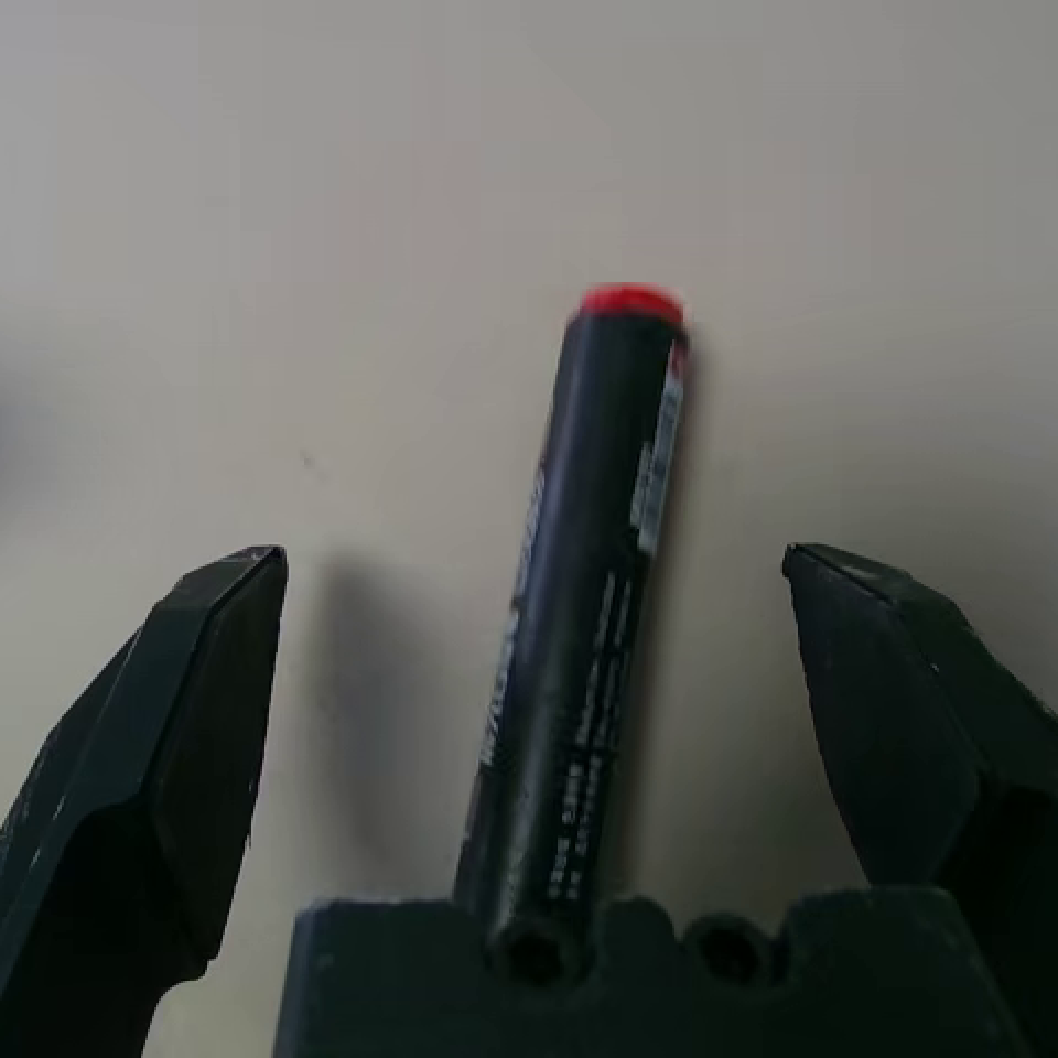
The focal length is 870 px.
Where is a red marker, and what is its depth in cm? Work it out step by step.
Location: (583, 598)
Edges: (510, 618), (636, 641)
Size in pixels = sqrt((636 - 510)**2 + (641 - 618)**2) = 128 px
True size ~ 1.7 cm
Distance = focal length * true size / size in pixels = 870 * 1.7 / 128 = 11.6 cm
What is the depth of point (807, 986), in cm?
5.7
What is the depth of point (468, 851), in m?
0.111
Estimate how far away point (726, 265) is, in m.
0.129
